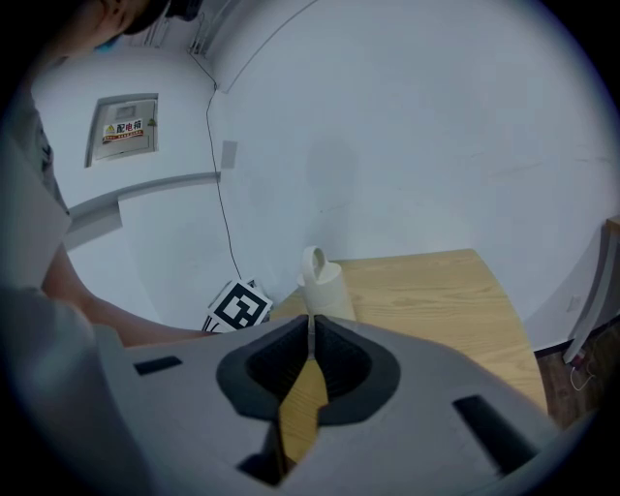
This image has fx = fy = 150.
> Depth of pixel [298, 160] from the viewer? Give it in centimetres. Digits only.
60.7
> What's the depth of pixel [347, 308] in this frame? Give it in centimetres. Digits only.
17.1
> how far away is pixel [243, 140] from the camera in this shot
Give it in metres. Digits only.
0.767
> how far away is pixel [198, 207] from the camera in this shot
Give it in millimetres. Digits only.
790
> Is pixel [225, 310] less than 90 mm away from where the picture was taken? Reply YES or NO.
NO
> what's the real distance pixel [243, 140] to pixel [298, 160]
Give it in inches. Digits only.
19.4
